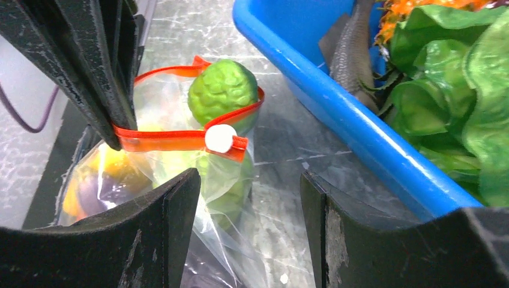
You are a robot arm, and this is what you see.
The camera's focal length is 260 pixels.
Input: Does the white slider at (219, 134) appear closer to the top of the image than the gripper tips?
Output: Yes
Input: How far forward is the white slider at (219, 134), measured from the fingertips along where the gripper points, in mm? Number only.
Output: 12
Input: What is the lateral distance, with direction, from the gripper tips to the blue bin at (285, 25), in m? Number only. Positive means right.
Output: +0.032
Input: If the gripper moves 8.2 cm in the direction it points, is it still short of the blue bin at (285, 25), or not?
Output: Yes
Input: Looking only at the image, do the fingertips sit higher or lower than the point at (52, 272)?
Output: Higher
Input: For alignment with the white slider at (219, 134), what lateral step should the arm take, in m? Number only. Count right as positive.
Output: -0.015
